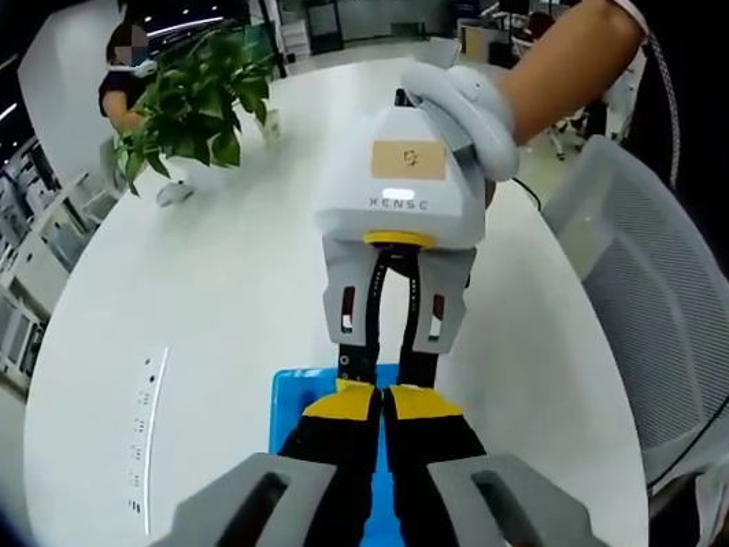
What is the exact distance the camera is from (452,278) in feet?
0.50

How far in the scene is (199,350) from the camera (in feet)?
1.09

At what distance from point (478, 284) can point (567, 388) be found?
0.546 feet

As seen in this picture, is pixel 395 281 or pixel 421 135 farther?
pixel 395 281

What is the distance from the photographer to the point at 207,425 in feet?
0.87

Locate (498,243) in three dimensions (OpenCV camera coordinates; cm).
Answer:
(18.3, -4.0, 36.6)

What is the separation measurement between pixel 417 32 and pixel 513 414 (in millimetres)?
6956

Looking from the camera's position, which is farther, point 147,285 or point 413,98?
point 147,285

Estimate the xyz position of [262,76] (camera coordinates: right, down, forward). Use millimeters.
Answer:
(-208, -384, 448)

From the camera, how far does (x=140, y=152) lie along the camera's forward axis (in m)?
0.39

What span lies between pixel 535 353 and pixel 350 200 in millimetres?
275

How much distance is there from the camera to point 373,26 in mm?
4584

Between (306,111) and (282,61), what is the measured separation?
100.9cm

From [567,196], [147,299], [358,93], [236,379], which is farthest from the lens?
[358,93]

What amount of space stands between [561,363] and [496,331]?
8.6 cm

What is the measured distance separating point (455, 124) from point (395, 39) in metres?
6.92

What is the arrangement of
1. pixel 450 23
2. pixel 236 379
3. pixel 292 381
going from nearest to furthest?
pixel 292 381
pixel 236 379
pixel 450 23

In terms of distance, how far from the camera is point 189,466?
0.23 meters

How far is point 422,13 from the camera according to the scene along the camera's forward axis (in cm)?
416.6

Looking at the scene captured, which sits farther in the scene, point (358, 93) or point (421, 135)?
point (358, 93)

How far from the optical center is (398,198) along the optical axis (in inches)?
3.64

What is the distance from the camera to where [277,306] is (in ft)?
1.18

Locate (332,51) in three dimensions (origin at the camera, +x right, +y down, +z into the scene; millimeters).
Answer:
(-802, -4979, 5096)
